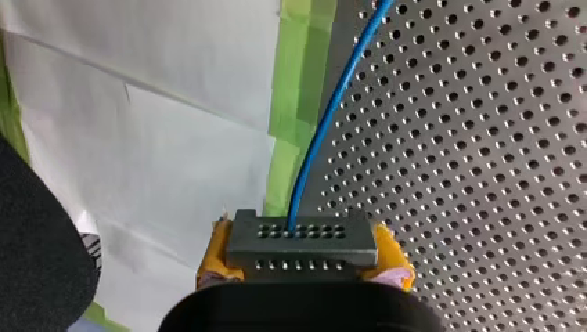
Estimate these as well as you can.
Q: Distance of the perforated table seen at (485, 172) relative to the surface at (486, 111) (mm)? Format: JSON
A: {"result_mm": 56}
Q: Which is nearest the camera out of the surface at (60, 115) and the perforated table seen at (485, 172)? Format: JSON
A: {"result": "perforated table seen at (485, 172)"}
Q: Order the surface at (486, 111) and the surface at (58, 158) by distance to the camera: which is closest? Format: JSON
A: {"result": "surface at (486, 111)"}
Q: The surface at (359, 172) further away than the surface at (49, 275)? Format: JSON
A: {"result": false}
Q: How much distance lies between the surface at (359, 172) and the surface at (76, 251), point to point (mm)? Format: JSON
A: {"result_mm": 491}
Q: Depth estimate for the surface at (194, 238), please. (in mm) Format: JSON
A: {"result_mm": 557}
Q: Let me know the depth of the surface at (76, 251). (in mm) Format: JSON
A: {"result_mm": 660}
